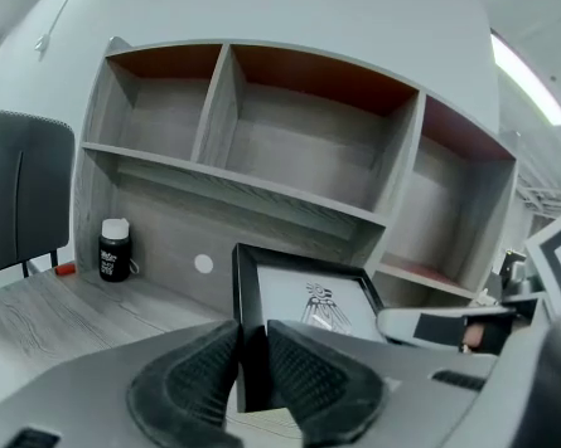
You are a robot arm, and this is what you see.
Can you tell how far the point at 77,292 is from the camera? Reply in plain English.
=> That's 27.7 cm.
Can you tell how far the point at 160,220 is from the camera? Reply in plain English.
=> That's 41.9 cm.
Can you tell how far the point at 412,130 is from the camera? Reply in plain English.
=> That's 24.2 cm.
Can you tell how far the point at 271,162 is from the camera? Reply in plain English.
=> That's 38.4 cm.
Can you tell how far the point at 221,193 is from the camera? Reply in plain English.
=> That's 38.7 cm.
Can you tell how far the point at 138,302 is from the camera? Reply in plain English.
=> That's 35.3 cm.
